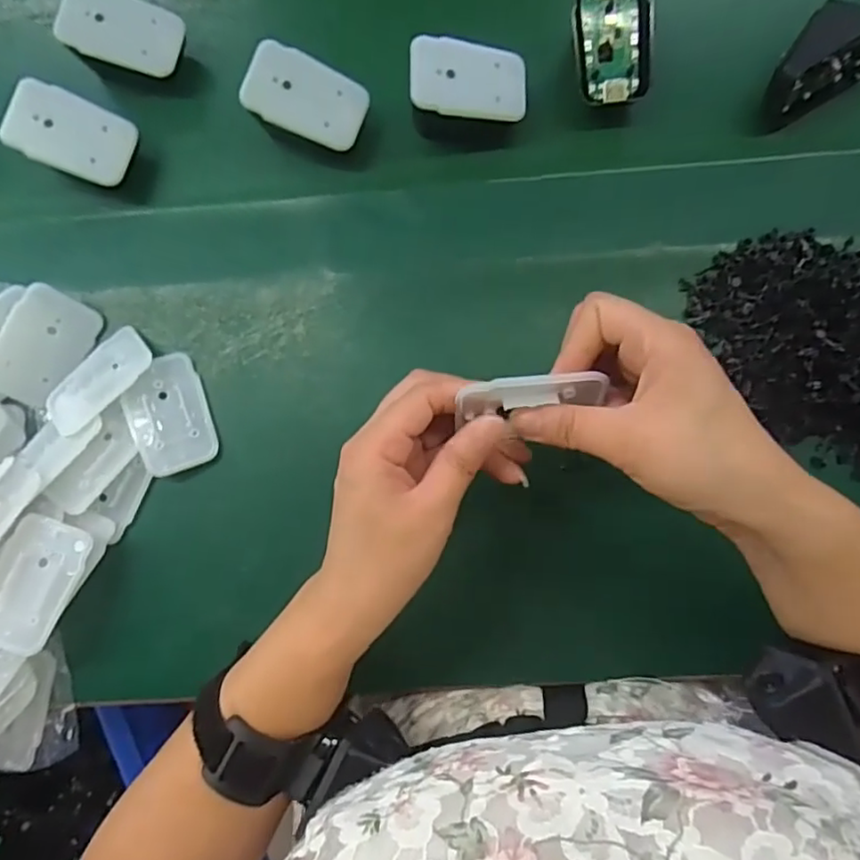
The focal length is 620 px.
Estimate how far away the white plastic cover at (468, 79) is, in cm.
35.9
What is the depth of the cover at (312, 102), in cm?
36.4
